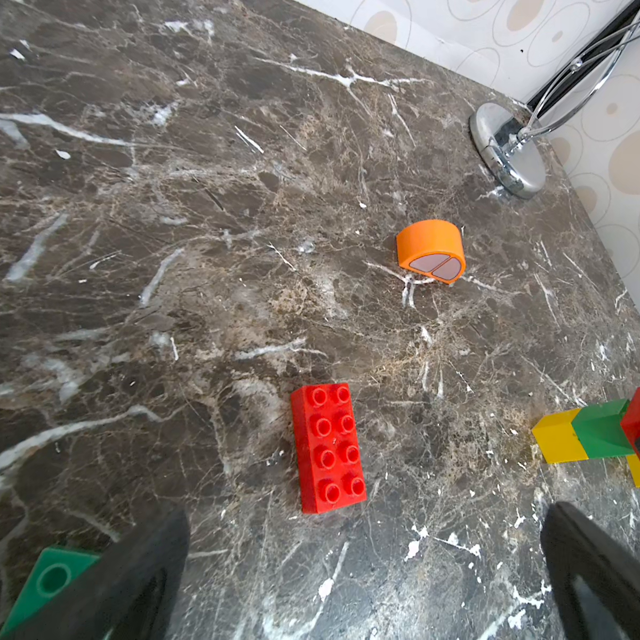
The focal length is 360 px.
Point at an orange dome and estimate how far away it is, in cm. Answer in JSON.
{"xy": [430, 249], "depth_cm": 30.3}
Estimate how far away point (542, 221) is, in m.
0.53
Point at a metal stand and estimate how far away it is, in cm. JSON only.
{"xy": [509, 160], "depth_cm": 49.6}
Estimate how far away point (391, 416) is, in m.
0.26
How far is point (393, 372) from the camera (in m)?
0.27
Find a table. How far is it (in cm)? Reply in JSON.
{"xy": [77, 277], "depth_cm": 18.0}
